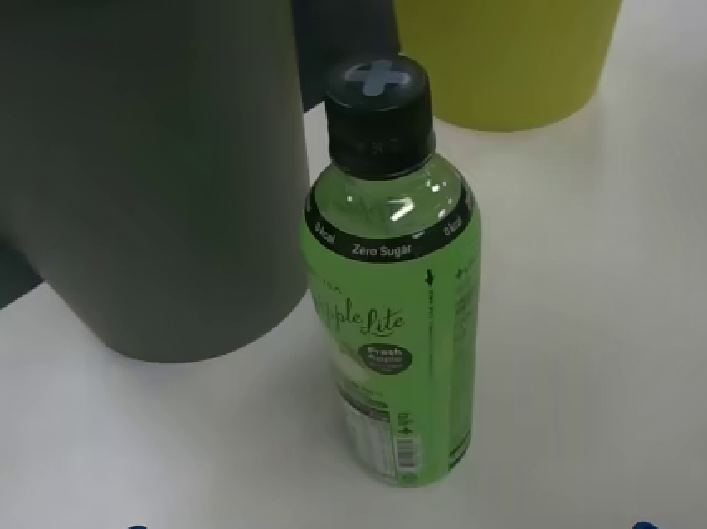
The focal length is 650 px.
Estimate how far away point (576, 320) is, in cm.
38.7
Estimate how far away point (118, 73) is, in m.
0.23
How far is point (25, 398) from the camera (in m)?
0.38
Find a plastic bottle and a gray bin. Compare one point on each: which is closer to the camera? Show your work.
Plastic bottle: pixel (395, 322), depth: about 22.0 cm
Gray bin: pixel (140, 106), depth: about 24.9 cm
Comparison: 22.0 < 24.9
Answer: plastic bottle
